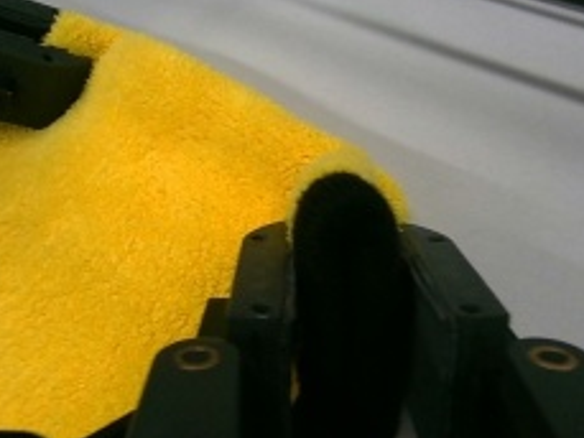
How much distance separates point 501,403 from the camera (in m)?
0.066

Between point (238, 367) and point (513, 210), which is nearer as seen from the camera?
point (238, 367)

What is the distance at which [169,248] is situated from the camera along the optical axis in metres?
0.122

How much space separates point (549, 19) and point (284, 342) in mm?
112

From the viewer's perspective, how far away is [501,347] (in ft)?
0.229

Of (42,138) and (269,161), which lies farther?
(42,138)

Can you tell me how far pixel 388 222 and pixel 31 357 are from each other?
8.3 centimetres

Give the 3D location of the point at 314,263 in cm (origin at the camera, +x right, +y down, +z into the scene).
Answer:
(0.4, 0.7, 8.4)

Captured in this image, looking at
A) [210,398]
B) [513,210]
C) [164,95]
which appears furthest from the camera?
[164,95]

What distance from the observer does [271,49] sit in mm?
159

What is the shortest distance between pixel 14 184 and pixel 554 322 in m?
0.133

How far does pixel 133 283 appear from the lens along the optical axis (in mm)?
117

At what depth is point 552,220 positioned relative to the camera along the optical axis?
0.112 metres

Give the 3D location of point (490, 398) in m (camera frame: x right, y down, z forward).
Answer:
(0.025, 0.023, 0.070)

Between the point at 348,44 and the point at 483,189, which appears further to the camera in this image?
the point at 348,44

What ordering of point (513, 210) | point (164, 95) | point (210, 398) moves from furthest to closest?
point (164, 95) → point (513, 210) → point (210, 398)

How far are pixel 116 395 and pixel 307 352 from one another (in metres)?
0.035

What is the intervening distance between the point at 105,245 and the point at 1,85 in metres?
0.054

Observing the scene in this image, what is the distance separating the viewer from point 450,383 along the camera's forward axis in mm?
71

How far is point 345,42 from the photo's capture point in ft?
0.499

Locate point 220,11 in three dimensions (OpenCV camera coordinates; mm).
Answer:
(-22, -65, 174)

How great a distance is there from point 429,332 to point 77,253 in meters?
0.086

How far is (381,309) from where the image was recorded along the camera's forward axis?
0.083 m
